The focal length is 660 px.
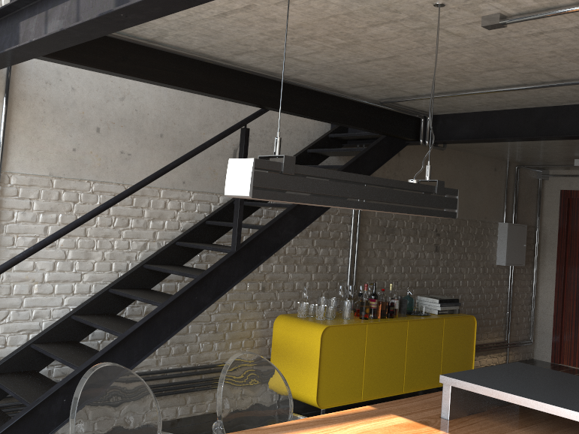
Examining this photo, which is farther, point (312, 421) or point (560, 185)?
point (560, 185)

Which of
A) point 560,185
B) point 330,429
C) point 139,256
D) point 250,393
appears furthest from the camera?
point 560,185

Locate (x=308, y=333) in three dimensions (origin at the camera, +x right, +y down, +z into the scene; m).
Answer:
(0.15, 0.90, 5.25)

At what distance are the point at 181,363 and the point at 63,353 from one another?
134 centimetres

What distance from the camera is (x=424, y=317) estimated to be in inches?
240

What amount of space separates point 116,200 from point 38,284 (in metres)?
1.09

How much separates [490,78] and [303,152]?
1996 mm

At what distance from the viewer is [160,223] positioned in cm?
489

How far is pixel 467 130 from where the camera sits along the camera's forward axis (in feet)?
16.4

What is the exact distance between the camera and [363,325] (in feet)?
18.1

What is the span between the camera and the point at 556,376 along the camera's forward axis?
127 inches

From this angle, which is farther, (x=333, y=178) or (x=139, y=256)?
(x=139, y=256)

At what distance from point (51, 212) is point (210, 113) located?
4.82 feet

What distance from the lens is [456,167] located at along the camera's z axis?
294 inches

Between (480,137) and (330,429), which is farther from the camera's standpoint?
(480,137)

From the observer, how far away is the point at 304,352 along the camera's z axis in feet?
17.3

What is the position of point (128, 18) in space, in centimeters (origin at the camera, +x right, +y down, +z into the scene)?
(-59, -72, 238)

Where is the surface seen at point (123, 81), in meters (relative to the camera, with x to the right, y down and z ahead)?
(-1.17, -0.95, 4.61)

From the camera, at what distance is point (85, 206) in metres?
4.48

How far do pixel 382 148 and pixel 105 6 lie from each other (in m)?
3.02

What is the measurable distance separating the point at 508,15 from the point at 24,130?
297 centimetres

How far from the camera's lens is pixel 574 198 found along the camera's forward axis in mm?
8588

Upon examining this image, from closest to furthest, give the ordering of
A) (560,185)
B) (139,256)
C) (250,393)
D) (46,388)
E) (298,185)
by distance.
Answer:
(298,185) < (250,393) < (46,388) < (139,256) < (560,185)
